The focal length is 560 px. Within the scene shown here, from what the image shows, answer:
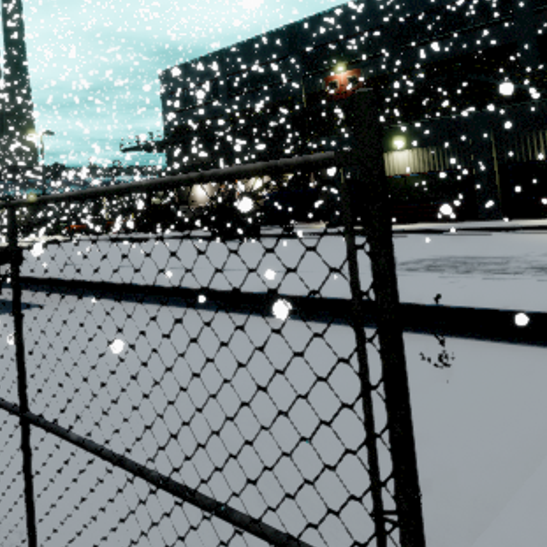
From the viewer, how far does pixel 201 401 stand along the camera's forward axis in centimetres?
708

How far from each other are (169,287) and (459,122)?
18184 mm

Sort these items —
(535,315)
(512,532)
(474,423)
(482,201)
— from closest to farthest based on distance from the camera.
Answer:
1. (512,532)
2. (474,423)
3. (535,315)
4. (482,201)

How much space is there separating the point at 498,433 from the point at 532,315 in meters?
3.12

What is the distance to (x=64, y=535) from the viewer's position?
382 cm

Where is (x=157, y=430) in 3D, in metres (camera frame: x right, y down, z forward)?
(-1.14, 1.44, 5.70)

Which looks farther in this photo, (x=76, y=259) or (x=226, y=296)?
(x=76, y=259)

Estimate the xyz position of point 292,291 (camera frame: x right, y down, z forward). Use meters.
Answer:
(0.34, 0.25, 11.49)

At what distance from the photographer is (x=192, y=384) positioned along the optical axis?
7.75 metres

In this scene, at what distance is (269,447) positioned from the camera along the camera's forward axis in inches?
221

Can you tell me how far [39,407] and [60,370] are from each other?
2480 millimetres

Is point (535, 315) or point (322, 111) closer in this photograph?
point (535, 315)

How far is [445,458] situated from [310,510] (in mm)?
1423

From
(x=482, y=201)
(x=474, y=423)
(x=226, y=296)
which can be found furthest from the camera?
(x=482, y=201)

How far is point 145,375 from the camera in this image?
8.28 meters

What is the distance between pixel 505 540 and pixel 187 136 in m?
44.6

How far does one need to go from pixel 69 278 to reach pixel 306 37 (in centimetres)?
3023

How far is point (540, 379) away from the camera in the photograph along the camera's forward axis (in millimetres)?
7095

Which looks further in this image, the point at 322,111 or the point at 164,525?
the point at 322,111

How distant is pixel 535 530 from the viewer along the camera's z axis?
341cm

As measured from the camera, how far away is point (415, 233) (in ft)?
81.0

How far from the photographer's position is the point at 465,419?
240 inches

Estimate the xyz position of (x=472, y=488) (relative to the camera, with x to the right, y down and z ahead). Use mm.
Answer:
(1477, 1554, 4827)
